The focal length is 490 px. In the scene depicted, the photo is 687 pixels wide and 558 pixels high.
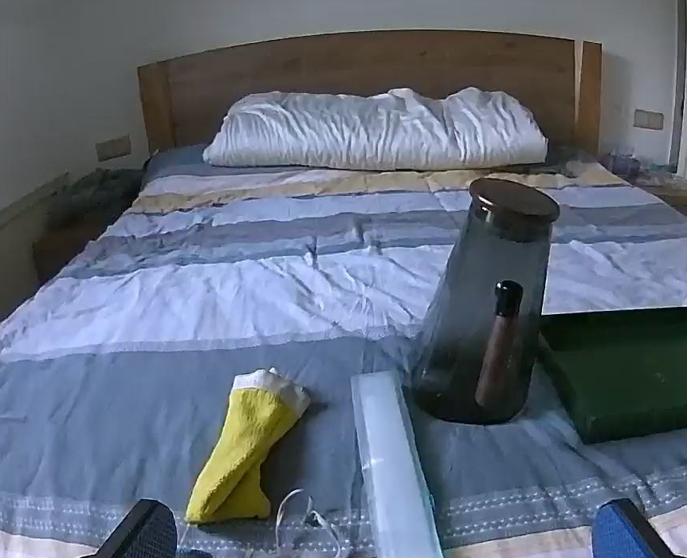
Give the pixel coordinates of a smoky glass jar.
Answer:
(489, 321)

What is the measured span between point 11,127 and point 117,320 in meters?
1.247

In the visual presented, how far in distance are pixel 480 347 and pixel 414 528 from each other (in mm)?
162

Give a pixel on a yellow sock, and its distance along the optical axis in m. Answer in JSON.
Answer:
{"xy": [242, 449], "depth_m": 0.375}

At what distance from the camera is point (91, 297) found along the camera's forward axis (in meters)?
0.795

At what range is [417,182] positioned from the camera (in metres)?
1.307

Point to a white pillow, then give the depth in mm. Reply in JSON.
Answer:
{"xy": [378, 130], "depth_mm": 1327}

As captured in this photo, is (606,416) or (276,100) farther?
(276,100)

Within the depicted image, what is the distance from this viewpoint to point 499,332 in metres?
0.357

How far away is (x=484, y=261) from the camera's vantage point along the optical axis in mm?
384

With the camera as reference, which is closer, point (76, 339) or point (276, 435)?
point (276, 435)

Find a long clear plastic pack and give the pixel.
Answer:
(394, 473)

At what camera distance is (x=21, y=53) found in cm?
142.2

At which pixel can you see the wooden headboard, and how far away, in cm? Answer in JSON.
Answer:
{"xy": [362, 58], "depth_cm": 157.9}

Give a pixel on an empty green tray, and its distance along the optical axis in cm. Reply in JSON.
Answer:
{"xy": [657, 369], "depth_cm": 47.2}

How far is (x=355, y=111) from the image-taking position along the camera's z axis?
1.369 meters

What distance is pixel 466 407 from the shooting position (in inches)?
16.56

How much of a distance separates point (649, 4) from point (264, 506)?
83.50 inches

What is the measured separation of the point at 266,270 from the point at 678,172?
1.812 meters

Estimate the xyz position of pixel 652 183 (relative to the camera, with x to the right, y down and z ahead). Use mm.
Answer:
(1108, -395, 1545)

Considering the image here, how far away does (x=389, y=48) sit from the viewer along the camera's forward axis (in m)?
1.564

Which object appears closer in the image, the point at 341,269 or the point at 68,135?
the point at 341,269

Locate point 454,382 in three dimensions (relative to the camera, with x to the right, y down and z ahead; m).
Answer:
(0.098, 0.090, 0.424)
